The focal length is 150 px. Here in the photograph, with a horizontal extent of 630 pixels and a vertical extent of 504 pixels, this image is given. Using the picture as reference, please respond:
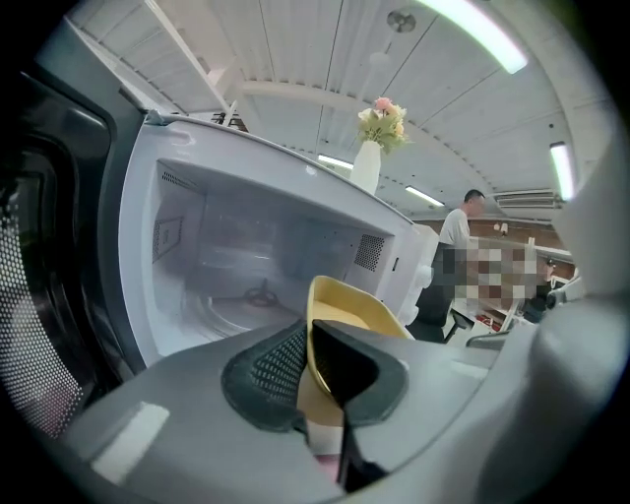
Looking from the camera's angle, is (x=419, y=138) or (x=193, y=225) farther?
(x=419, y=138)

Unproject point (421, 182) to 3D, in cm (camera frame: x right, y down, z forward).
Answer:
(275.1, -168.0, 304.6)

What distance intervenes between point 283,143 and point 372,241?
412.0 centimetres

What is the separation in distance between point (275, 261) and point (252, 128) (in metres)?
3.39

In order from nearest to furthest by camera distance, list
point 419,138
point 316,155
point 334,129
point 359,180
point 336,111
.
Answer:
point 359,180 → point 419,138 → point 336,111 → point 334,129 → point 316,155

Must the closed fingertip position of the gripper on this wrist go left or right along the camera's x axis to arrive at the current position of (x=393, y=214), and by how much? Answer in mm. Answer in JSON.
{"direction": "right", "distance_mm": 105}

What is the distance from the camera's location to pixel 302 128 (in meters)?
2.50

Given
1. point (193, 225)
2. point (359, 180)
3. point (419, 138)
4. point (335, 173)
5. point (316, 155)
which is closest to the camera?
point (335, 173)

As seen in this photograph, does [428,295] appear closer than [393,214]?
No

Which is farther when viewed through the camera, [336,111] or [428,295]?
[336,111]

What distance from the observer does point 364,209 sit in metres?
0.16

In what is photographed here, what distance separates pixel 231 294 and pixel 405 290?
0.980ft

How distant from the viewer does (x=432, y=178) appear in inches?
104.88

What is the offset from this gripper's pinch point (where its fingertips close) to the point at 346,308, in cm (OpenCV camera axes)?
(4.0, 2.8, 8.3)

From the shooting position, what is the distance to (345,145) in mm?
2754

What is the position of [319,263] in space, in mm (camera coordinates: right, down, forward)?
(17, 33, 353)

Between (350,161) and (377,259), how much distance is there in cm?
399.3

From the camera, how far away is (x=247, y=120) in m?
2.12

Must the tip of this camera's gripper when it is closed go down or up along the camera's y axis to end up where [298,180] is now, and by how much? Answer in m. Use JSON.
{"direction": "up", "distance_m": 0.111}

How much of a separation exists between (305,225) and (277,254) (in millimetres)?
109

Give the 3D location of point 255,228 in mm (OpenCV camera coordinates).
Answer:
(-139, -51, 350)

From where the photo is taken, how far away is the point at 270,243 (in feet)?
1.24

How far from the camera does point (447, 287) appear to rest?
3.153 feet

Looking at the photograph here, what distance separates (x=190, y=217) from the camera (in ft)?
0.80

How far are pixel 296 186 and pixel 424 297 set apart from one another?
1456mm

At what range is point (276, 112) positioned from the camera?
2119 millimetres

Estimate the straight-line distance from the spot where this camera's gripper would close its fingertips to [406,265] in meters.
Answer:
0.19
